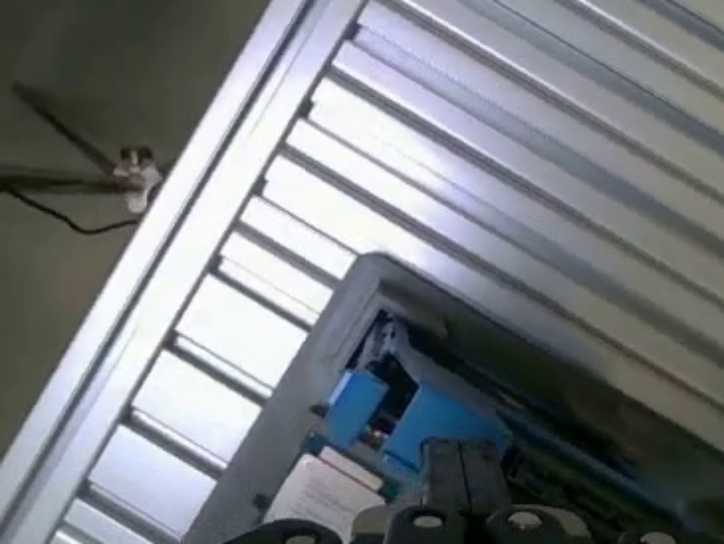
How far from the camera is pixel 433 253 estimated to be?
0.342 metres

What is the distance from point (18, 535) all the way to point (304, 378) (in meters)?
0.149

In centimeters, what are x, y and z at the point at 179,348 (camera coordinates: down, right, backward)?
(3.4, -8.1, -35.5)

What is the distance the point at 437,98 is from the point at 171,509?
8.54 inches

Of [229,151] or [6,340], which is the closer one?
[229,151]

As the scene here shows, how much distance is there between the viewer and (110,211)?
1.193 metres

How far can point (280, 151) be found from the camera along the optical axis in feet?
1.138

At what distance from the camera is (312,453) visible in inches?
13.11

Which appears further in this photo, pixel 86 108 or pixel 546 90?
pixel 86 108

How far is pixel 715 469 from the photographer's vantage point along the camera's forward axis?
340 mm

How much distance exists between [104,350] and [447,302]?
154 mm

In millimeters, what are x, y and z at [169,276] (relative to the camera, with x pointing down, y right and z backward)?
(2, -85, -351)

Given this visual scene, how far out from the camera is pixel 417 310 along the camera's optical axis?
31.4 centimetres

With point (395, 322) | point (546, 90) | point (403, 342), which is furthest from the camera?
point (546, 90)

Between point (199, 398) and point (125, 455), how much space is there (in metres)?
0.042

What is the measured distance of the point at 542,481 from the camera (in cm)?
19.1

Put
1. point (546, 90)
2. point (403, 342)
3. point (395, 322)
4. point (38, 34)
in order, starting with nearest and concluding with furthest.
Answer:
point (403, 342)
point (395, 322)
point (546, 90)
point (38, 34)

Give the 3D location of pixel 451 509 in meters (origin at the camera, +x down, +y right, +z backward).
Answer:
(0.036, 0.014, -0.120)

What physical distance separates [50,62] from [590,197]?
106.2cm

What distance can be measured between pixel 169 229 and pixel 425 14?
0.148 m

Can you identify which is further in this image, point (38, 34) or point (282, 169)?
point (38, 34)

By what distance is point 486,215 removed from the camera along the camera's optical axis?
13.38 inches

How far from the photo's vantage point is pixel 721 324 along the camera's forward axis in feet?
1.102
